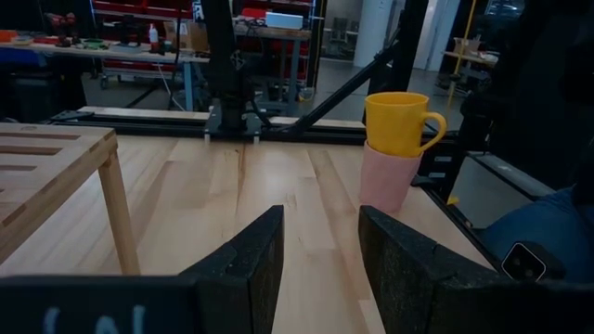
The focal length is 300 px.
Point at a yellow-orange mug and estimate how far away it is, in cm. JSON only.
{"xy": [397, 122], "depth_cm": 41.5}
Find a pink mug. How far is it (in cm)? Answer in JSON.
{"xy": [387, 179], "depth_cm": 45.2}
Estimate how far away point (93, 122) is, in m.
0.650
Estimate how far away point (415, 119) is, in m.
0.414
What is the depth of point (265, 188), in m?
0.506
